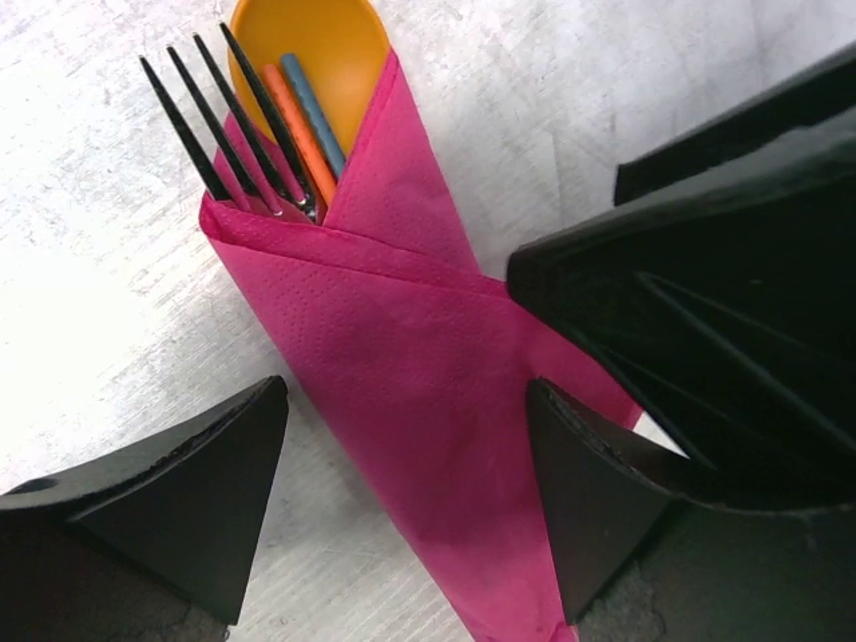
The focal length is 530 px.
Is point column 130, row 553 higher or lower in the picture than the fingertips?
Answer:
Lower
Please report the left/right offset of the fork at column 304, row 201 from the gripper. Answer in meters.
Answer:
0.028 m left
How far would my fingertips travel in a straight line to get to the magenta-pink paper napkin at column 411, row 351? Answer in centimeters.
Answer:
About 1.3 cm
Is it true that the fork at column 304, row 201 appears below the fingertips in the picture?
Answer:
No
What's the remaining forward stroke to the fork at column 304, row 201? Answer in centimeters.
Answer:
About 3.2 cm
